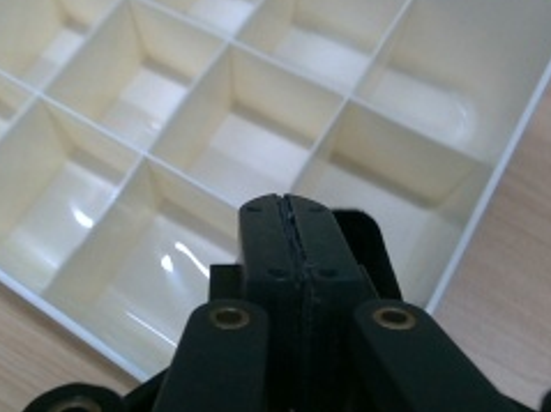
Seen from the camera, pixel (38, 65) lies at a depth of 26.5 cm.
The depth of pixel (531, 330) is 22.0 cm.
Given pixel (176, 270) and pixel (141, 65), the farther one from the lens is pixel (141, 65).
